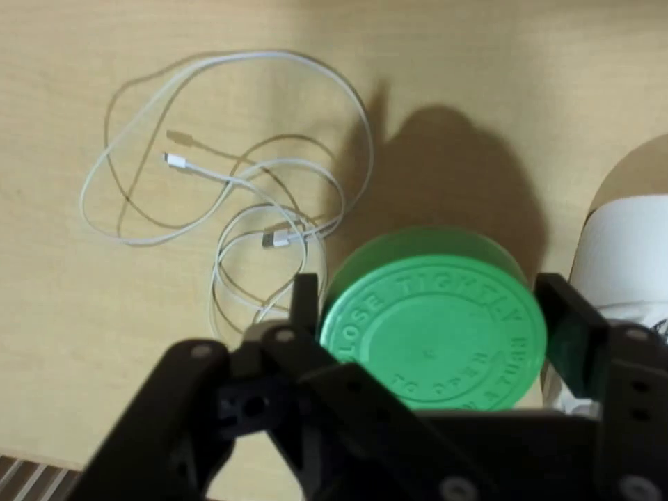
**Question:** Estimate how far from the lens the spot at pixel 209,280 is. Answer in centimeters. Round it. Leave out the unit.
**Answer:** 49

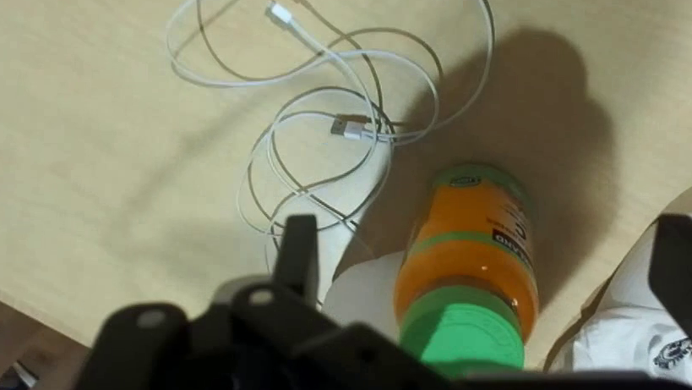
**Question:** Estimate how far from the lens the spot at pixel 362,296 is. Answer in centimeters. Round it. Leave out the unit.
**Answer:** 54

